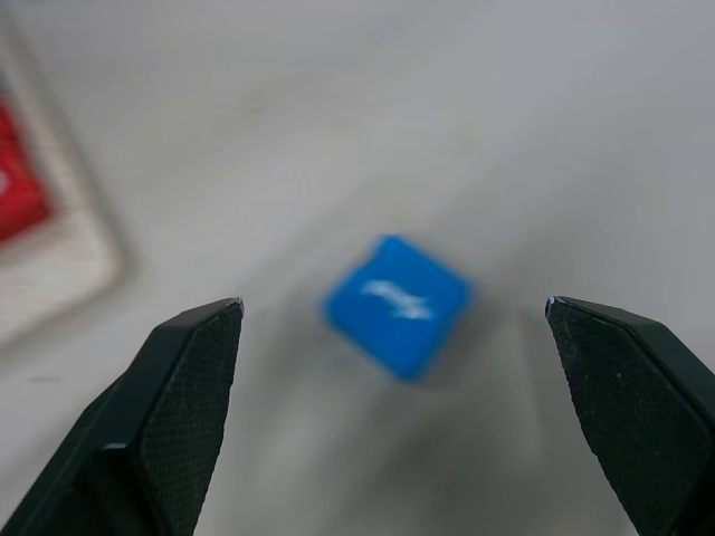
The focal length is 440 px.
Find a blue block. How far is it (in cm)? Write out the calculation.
Position in the image: (398, 305)
Opposite edges: (364, 348), (435, 259)
Span in pixels = sqrt((435 - 364)^2 + (348 - 259)^2) = 114 px
Actual span: about 3.2 cm
Depth = focal length * actual span / span in pixels = 440 * 3.2 / 114 = 12.4 cm
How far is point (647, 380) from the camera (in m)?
0.068
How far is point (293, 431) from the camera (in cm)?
11.5
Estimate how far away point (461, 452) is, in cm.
11.2
